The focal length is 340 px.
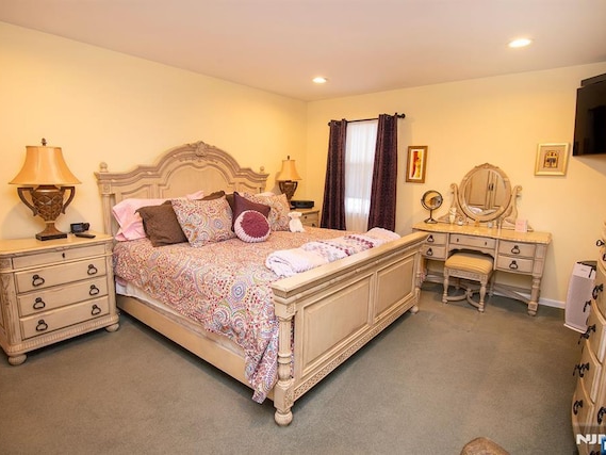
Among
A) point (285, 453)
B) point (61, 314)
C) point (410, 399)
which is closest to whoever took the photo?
point (285, 453)

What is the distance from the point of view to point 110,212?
3.14 m

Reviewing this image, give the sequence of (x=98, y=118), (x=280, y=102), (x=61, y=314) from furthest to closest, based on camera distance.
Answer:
(x=280, y=102) → (x=98, y=118) → (x=61, y=314)

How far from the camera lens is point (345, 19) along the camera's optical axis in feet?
7.74

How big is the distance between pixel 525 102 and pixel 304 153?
9.44ft

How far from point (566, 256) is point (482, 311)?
3.46 feet

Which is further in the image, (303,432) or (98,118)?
(98,118)

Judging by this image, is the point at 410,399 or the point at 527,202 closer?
the point at 410,399

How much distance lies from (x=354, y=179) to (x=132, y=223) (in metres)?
2.92

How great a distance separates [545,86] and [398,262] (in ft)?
7.83

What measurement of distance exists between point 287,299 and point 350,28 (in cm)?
201

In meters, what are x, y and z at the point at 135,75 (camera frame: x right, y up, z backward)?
(-1.58, 1.44, -3.24)

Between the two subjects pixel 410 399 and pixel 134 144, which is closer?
pixel 410 399

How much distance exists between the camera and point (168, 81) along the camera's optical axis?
350cm

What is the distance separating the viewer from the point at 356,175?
4803 millimetres

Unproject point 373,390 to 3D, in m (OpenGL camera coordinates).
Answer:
(0.45, -1.05, -2.21)

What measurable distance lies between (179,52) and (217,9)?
103 cm

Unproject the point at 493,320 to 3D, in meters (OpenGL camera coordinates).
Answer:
(1.82, -0.88, -3.30)

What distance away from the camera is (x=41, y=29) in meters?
2.62

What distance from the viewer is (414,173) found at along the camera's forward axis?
4.35 m

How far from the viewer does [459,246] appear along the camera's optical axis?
375cm

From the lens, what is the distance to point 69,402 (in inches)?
80.4

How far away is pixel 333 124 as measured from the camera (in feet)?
15.8
